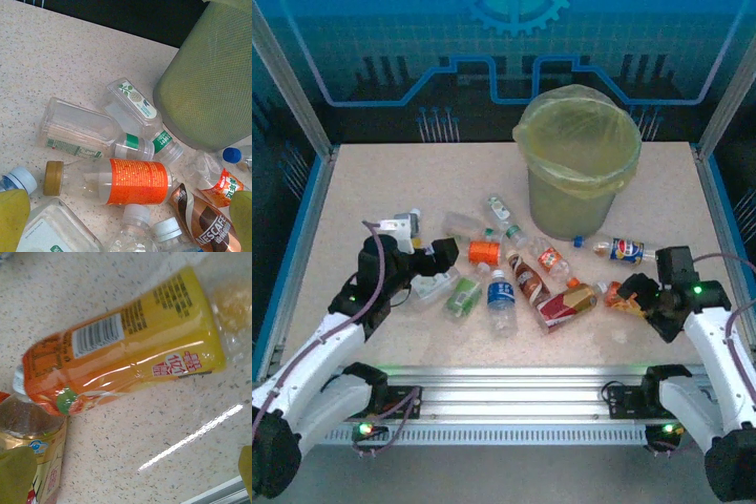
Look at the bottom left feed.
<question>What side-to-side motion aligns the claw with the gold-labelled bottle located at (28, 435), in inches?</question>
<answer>Measured sideways from the fingers, the position of the gold-labelled bottle located at (28, 435) is 3.3 in to the left.</answer>
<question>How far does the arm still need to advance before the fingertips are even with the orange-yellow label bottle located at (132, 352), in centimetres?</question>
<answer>For the fingertips to be even with the orange-yellow label bottle located at (132, 352), the arm must advance 3.8 cm.</answer>
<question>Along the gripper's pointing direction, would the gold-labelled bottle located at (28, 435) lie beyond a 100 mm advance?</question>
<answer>No.</answer>
